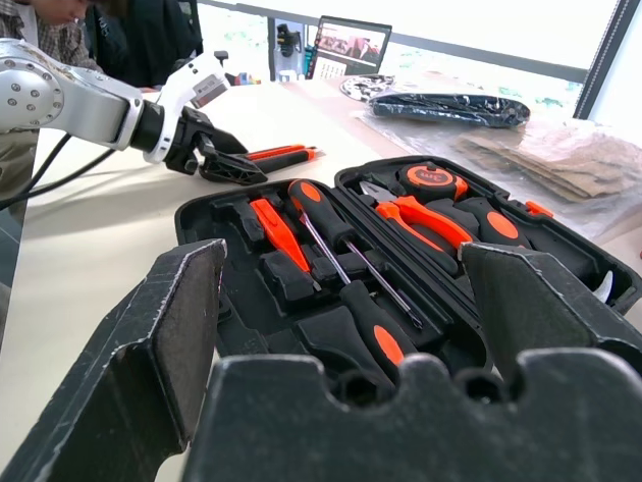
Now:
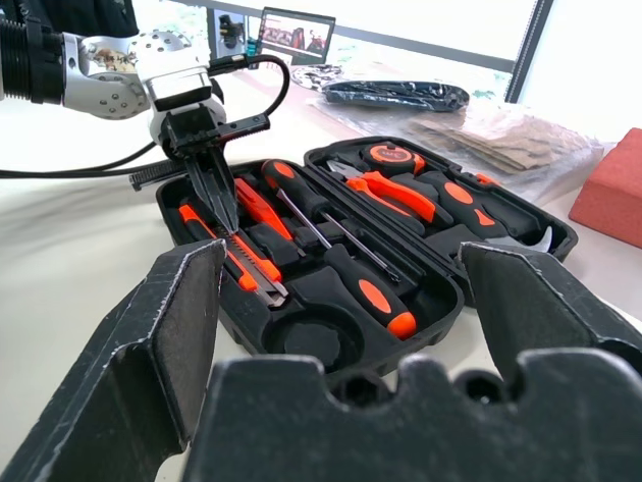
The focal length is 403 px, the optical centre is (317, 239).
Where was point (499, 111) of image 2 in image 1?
[564, 128]
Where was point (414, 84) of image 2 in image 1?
[468, 97]
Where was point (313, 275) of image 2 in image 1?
[323, 315]
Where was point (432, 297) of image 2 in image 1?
[459, 349]
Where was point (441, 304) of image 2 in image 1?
[469, 358]
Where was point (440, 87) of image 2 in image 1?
[497, 101]
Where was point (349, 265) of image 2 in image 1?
[365, 306]
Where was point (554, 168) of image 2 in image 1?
[626, 197]
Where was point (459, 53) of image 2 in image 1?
[524, 62]
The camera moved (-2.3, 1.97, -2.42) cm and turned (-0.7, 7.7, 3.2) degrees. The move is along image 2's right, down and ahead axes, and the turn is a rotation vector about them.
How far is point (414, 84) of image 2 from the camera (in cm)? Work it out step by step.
Match in image 1: (468, 97)
Lens distortion: small
Corrected for the turn = (468, 97) rotated by (0.7, -7.7, -3.2) degrees = (402, 91)
Parallax in x = 402 - 414 = -12 px
Pixels from centre = 402 - 317 = 85 px
Depth = (focal length * move right - pixels from centre * move ahead) / parallax = (403 * (-2.3) - 85 * (-2.42)) / (-12) = (-926.9 - (-205.7)) / (-12) = -721.2 / (-12) = 60.1 cm
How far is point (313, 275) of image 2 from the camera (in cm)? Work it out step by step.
Match in image 1: (323, 315)
Lens distortion: small
Corrected for the turn = (323, 315) rotated by (0.7, -7.7, -3.2) degrees = (273, 311)
Parallax in x = 273 - 313 = -40 px
Pixels from centre = 273 - 317 = -44 px
Depth = (focal length * move right - pixels from centre * move ahead) / parallax = (403 * (-2.3) - (-44) * (-2.42)) / (-40) = (-926.9 - 106.48) / (-40) = -1033.38 / (-40) = 25.8 cm
